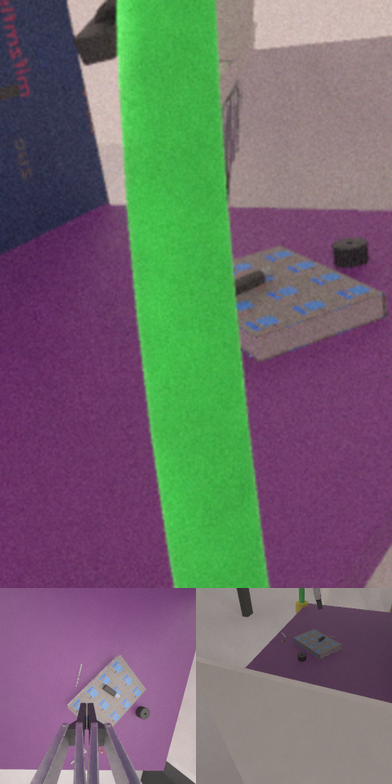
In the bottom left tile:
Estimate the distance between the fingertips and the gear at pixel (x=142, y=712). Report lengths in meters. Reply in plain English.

Right now, the gear at pixel (x=142, y=712) is 0.260 meters from the gripper tips.

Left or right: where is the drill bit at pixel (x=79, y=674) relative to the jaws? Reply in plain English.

With respect to the fingers, the drill bit at pixel (x=79, y=674) is located on the left.

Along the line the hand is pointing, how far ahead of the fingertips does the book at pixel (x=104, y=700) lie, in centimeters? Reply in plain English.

Only counting the approach direction, the book at pixel (x=104, y=700) is forward of the fingertip plane by 12.7 centimeters.

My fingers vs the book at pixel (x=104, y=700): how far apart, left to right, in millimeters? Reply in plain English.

In the left-right direction, the book at pixel (x=104, y=700) is displaced from the claw by 51 millimeters to the right.

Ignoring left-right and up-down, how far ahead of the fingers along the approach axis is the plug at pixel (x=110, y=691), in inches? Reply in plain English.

Depth-wise, along the approach, the plug at pixel (x=110, y=691) lies in front of the fingers by 4.9 inches.

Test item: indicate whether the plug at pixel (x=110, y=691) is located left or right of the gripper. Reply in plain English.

Compared with the jaws, the plug at pixel (x=110, y=691) is off to the right.

